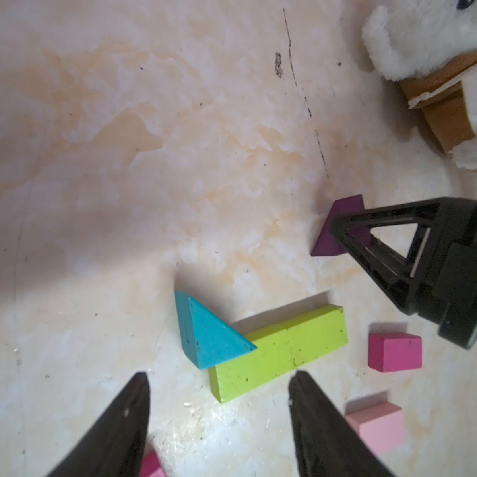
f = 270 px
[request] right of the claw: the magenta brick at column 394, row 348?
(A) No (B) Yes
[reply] (B) Yes
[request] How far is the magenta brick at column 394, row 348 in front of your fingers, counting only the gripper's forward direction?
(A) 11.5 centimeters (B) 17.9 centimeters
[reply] (A) 11.5 centimeters
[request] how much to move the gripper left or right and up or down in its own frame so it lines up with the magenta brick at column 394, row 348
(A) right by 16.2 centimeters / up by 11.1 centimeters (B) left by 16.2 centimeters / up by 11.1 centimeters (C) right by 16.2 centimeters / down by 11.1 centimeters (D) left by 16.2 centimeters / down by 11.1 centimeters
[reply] (C) right by 16.2 centimeters / down by 11.1 centimeters
